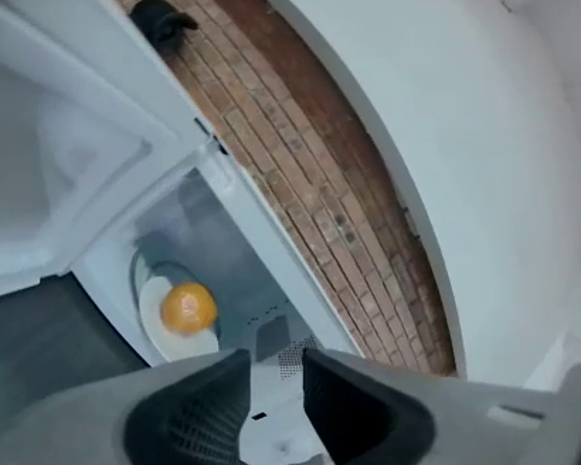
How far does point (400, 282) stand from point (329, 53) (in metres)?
0.845

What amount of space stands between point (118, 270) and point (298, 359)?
0.925 ft

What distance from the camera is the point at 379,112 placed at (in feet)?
1.853

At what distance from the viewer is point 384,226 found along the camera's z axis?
0.753 m

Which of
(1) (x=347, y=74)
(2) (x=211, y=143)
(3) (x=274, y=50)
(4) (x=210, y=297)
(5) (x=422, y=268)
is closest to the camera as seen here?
(2) (x=211, y=143)

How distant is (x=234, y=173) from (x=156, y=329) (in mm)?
220

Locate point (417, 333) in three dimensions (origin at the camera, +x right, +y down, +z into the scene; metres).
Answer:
(0.589, 0.457, 0.845)

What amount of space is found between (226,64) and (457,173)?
859 millimetres

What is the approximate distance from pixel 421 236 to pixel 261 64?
0.815 meters

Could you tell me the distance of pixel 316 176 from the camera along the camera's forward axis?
70.1 centimetres

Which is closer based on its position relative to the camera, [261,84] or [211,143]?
[211,143]

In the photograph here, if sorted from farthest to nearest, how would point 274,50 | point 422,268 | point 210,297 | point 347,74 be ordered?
point 422,268 > point 274,50 > point 347,74 > point 210,297

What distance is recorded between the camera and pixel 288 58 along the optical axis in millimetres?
634

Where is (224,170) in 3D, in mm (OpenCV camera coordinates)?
(-61, -59, 193)

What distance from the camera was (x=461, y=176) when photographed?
2.057 ft

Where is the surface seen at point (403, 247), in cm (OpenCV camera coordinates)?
(43.4, 5.3, 77.3)

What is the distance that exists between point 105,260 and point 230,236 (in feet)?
0.834

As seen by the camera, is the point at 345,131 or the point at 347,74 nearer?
the point at 347,74

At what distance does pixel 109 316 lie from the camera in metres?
0.197

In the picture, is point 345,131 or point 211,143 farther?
point 345,131

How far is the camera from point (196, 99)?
61.8 cm

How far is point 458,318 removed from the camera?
2.332 ft

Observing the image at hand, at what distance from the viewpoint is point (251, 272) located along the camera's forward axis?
465 millimetres
